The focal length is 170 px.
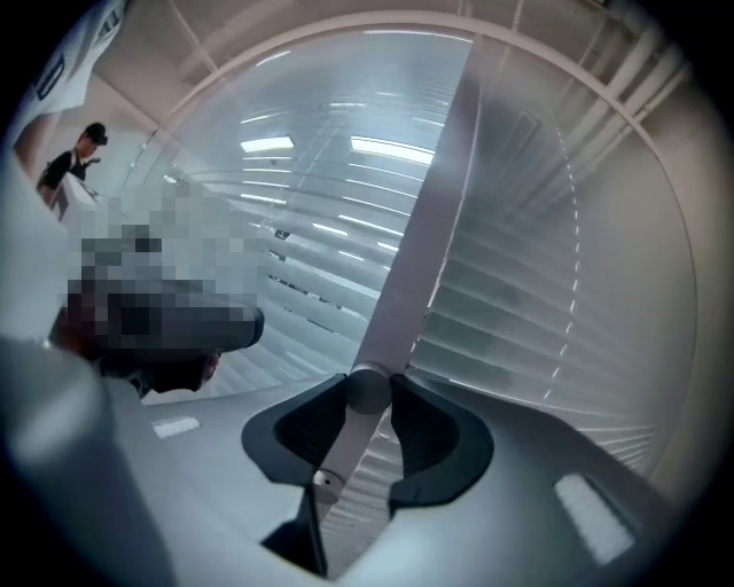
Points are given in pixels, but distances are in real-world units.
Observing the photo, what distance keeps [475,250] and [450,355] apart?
0.11 m

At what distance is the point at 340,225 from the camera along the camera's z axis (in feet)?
0.63

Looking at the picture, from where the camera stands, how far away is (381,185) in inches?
7.51

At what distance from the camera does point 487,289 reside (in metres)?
0.15

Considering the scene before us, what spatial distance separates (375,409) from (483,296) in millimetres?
137

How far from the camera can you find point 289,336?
193mm

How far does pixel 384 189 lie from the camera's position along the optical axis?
0.19 m

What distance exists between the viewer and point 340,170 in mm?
203

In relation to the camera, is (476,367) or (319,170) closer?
(476,367)

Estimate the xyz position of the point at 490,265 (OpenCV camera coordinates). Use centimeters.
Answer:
(12.1, -2.5, 15.0)

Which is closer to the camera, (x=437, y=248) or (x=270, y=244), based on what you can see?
(x=437, y=248)

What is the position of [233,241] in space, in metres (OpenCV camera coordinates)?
(-0.204, -0.074, 0.217)

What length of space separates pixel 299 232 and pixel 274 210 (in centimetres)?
6.2

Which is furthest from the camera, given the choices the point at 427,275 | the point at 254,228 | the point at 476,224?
the point at 254,228

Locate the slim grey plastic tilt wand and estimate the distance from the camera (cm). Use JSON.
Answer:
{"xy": [346, 436], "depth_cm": 10.6}

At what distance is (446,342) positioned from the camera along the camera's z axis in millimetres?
150

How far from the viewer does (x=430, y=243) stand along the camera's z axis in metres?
0.11

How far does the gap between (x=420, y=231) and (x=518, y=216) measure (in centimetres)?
14.6

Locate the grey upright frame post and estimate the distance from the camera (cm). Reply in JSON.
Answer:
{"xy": [431, 206], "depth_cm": 11.4}
